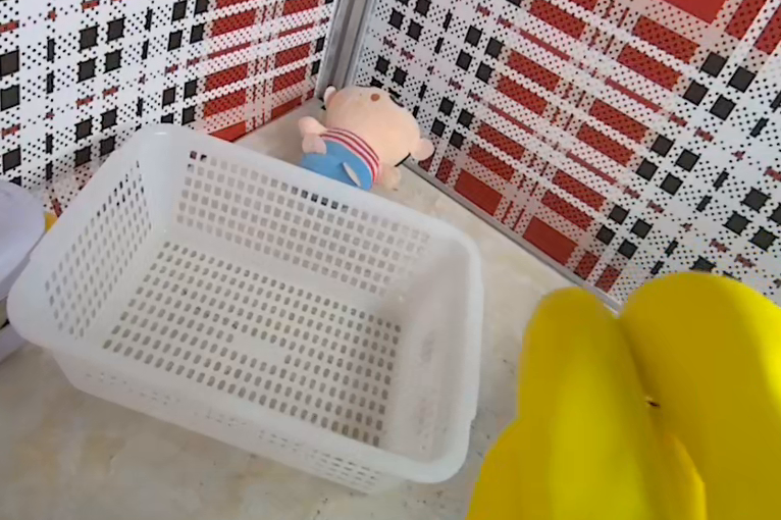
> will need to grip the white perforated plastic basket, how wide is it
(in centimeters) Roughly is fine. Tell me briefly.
Maybe 25 centimetres.
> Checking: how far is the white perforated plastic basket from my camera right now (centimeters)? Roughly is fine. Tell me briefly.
Its depth is about 68 centimetres.
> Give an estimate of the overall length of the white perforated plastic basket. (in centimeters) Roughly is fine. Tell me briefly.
I'd put the white perforated plastic basket at 36 centimetres.
